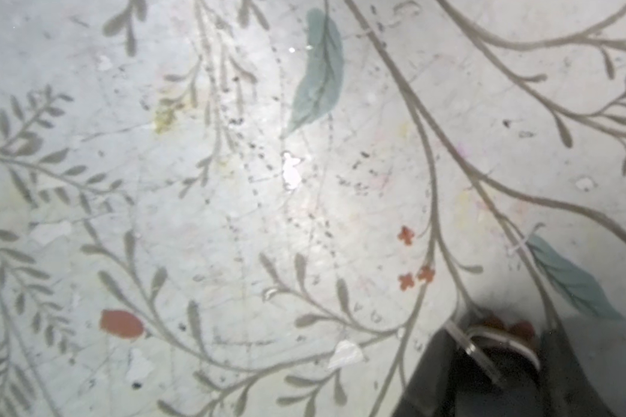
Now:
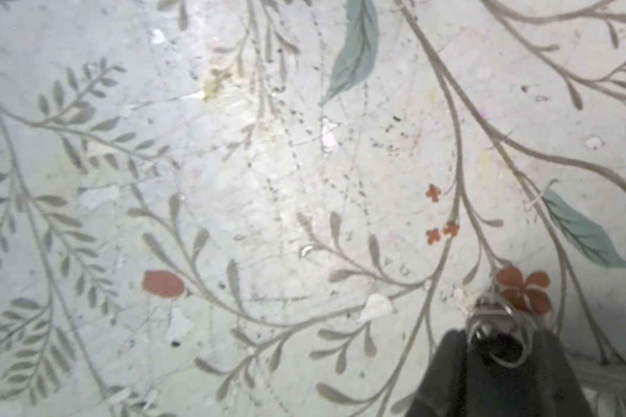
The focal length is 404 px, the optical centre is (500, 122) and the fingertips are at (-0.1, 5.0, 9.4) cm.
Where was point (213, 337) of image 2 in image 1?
[175, 379]
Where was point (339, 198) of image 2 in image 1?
[303, 238]
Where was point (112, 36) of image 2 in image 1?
[57, 62]
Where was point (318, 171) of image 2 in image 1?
[280, 209]
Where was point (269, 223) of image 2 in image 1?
[230, 263]
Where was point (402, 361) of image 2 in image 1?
[375, 411]
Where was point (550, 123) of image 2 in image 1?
[535, 162]
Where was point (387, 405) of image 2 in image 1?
out of view
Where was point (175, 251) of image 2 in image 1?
[133, 290]
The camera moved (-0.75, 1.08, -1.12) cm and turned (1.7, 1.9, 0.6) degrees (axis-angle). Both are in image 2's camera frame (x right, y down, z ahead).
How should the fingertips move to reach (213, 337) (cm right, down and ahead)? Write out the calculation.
Same point in image 1: (175, 379)
Lens distortion: small
Without the rotation = (175, 379) rotated by (-1.7, -1.9, -0.6) degrees = (148, 407)
Parallax in y = 407 - 337 = 70 px
Pixels from centre = 407 - 122 = 285 px
Depth = (focal length * move down - pixels from centre * move ahead) / parallax = (404 * 1.08 - 285 * (-1.12)) / 70 = (436.32 - (-319.2)) / 70 = 755.52 / 70 = 10.8 cm
Right of the camera ~ -7.7 cm
Down from the camera ~ 5.4 cm
Offset = (right, down, depth) - fingertips = (-7.7, 5.4, 10.8) - (-0.1, 5.0, 9.4) = (-7.6, 0.4, 1.4) cm
Would closing now pinch that exact spot? no
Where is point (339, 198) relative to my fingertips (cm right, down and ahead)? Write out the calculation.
Same point in image 1: (303, 238)
Lens distortion: small
Without the rotation = (303, 238) rotated by (-1.7, -1.9, -0.6) degrees = (286, 255)
Parallax in y = 255 - 198 = 57 px
Pixels from centre = 255 - 122 = 133 px
Depth = (focal length * move down - pixels from centre * move ahead) / parallax = (404 * 1.08 - 133 * (-1.12)) / 57 = (436.32 - (-148.96)) / 57 = 585.28 / 57 = 10.3 cm
Right of the camera = (x - centre x) * depth / focal length = (339 - 500) * 10.3 / 404 = -4.1 cm
Down from the camera = (y - centre y) * depth / focal length = (198 - 122) * 10.3 / 404 = 1.9 cm
Offset = (right, down, depth) - fingertips = (-4.1, 1.9, 10.3) - (-0.1, 5.0, 9.4) = (-4.0, -3.1, 0.9) cm
Would closing now pinch that exact spot? no
